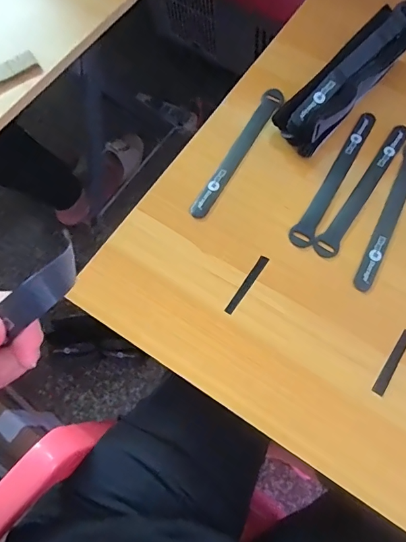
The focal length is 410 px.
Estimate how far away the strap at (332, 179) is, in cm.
46.5
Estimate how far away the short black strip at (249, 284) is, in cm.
41.6
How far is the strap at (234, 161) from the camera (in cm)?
47.8
